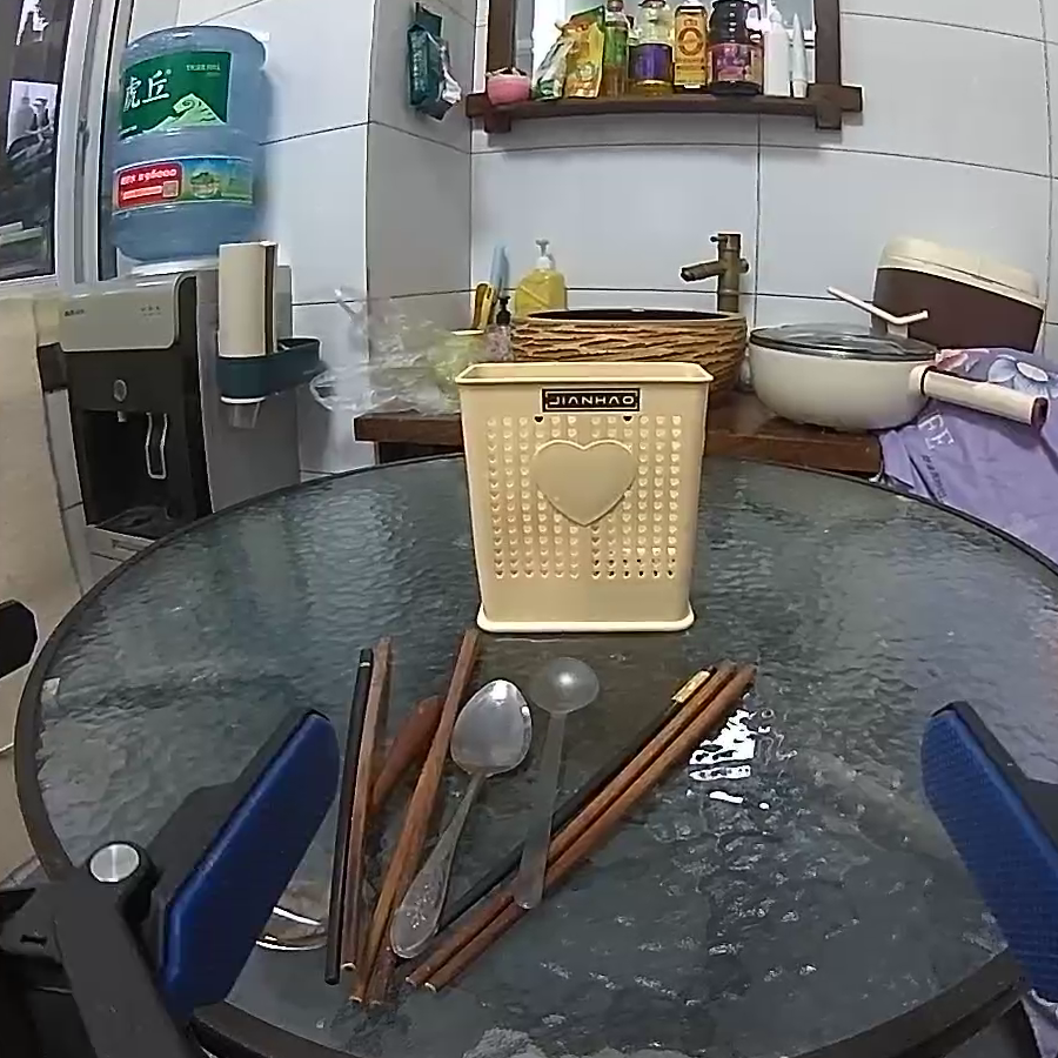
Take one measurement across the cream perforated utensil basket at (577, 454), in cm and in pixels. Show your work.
Actual size ≈ 13.1 cm
Edge pixels: (470, 496), (697, 496)
Size in the image = 697 − 470 = 227 px
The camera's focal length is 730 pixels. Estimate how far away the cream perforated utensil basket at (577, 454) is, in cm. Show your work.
Depth = focal length × actual size ÷ size in the image = 730 × 13.1 ÷ 227 = 42.1 cm
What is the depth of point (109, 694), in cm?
33.7
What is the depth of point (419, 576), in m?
0.521
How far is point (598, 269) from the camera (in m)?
1.415
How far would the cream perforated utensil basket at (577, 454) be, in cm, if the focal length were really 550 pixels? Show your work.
Depth = focal length × actual size ÷ size in the image = 550 × 13.1 ÷ 227 = 31.7 cm
